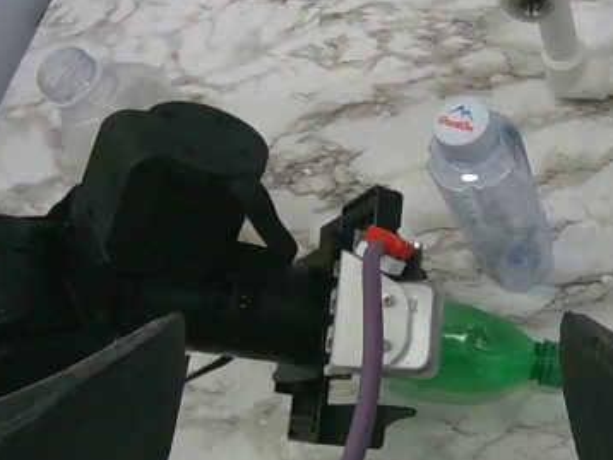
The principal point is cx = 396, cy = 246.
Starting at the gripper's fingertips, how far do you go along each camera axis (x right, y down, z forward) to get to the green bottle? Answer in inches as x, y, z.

(2.6, 2.1, 11.3)

